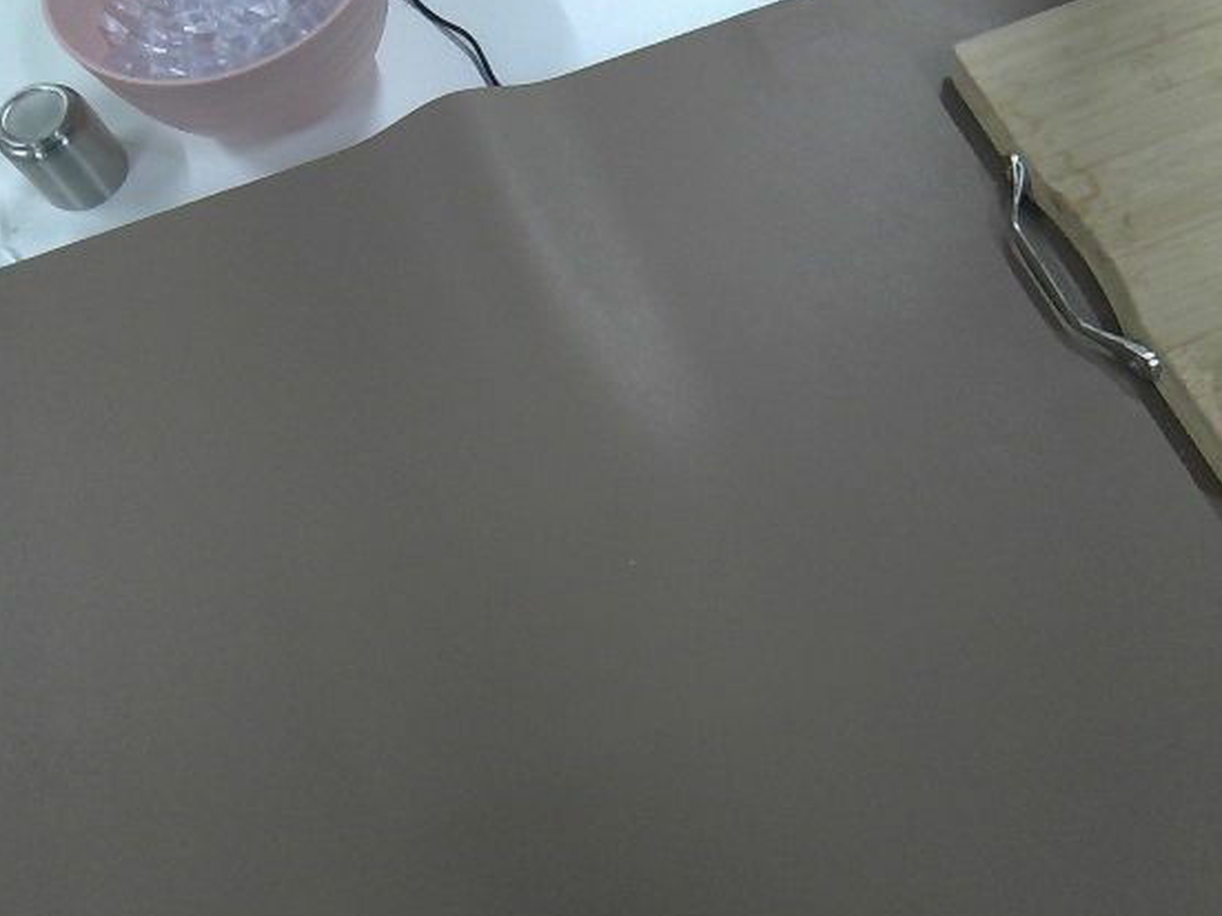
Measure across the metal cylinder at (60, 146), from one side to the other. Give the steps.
Physical size: about 5.7 cm
Opposite edges: (26, 179), (96, 114)
Apparent size = sqrt((96 - 26)^2 + (179 - 114)^2) = 96 px
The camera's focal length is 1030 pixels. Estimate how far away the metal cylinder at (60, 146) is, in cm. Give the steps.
Depth = focal length * physical size / apparent size = 1030 * 5.7 / 96 = 61.2 cm
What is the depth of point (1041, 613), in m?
0.393
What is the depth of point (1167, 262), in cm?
42.0
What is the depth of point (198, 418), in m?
0.461
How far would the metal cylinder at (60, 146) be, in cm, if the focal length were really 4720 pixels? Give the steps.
Depth = focal length * physical size / apparent size = 4720 * 5.7 / 96 = 280.2 cm
